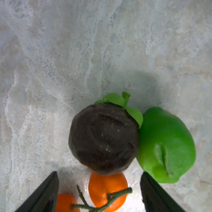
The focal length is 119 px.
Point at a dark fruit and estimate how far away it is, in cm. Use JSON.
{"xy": [102, 139], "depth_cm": 8.4}
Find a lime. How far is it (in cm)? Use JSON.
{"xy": [167, 145], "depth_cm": 9.5}
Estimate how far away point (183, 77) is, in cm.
13.3
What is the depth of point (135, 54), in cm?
13.0
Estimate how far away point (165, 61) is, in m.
0.131
